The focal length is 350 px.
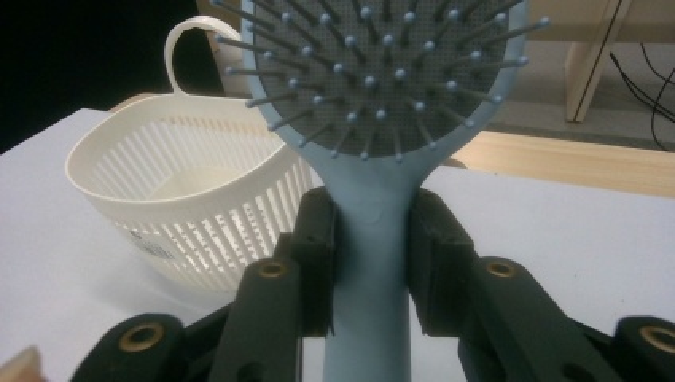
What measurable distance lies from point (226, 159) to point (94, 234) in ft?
0.478

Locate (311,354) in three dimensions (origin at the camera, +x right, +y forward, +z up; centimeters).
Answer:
(-1.5, 21.2, -10.0)

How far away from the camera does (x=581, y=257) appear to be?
0.239 metres

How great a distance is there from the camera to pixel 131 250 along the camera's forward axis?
29.8 cm

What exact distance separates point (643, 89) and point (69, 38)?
7.407 feet

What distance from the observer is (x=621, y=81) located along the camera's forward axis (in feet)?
5.318

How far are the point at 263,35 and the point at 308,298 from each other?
62mm

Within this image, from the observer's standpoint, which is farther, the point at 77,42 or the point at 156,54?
the point at 156,54

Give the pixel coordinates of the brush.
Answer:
(374, 144)

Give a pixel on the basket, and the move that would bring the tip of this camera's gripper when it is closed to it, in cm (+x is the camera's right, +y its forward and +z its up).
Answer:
[187, 207], offset (-8.8, 7.0, 0.0)

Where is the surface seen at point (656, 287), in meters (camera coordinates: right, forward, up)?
(0.203, 0.218, -0.060)

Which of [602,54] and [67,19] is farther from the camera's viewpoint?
[602,54]

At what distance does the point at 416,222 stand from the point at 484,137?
345 mm

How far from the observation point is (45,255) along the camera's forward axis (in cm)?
30.7

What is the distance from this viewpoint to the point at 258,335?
54mm

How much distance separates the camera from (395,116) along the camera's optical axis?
8.4cm

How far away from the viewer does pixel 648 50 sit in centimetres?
177.2

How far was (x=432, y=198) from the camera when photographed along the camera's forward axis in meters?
0.096

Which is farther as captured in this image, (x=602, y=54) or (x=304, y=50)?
(x=602, y=54)
